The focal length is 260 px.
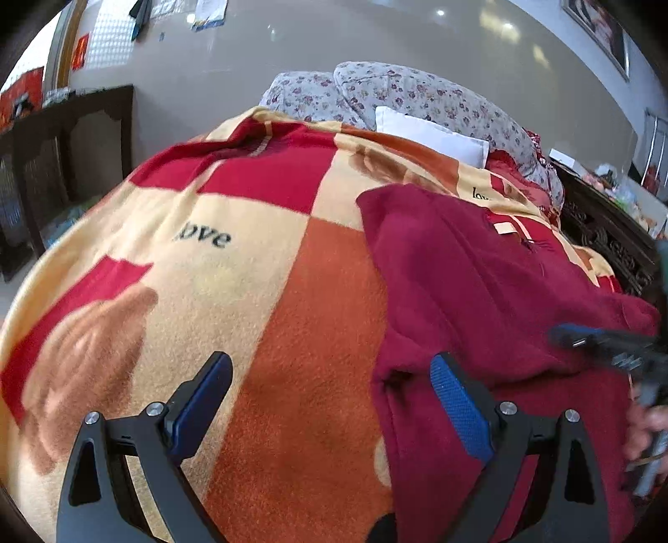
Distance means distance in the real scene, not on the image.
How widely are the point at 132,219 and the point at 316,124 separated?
1.251 feet

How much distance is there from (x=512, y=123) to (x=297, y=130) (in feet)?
3.054

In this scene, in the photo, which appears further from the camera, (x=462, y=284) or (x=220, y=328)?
(x=462, y=284)

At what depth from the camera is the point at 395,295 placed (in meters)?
0.152

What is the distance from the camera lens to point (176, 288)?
133 millimetres

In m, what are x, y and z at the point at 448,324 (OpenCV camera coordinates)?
(0.070, 0.027, 0.144)

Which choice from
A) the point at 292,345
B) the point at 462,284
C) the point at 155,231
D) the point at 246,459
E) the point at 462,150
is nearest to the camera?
the point at 246,459

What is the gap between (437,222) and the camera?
179mm

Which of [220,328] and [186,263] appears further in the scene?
[186,263]

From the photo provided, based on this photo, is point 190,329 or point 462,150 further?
point 462,150

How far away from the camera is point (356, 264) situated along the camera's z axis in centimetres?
19.5

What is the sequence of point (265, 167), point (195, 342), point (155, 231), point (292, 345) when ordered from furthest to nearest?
point (265, 167)
point (155, 231)
point (292, 345)
point (195, 342)

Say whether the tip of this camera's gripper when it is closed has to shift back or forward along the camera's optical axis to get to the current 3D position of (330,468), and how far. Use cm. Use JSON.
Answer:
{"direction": "back", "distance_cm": 3.3}

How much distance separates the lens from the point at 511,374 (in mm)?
138

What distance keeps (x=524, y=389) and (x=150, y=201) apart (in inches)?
14.93

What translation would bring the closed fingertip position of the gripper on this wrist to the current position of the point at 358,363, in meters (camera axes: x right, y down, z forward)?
(0.015, 0.013, 0.012)

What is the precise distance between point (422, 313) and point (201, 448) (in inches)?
5.34

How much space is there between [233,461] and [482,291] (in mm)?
181

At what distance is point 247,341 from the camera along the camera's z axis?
12.9cm

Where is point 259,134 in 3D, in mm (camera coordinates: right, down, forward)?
(-122, -243, 365)

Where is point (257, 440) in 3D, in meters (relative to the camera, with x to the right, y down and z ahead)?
(-0.034, 0.073, 0.097)

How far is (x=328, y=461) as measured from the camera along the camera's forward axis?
99 millimetres

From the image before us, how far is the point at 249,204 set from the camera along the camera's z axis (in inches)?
8.32

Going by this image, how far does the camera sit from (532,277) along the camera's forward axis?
0.194 m

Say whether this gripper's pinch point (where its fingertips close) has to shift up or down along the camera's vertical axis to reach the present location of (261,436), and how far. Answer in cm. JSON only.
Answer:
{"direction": "down", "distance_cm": 3.7}

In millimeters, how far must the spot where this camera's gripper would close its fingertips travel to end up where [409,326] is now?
45

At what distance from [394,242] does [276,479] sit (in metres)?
0.156
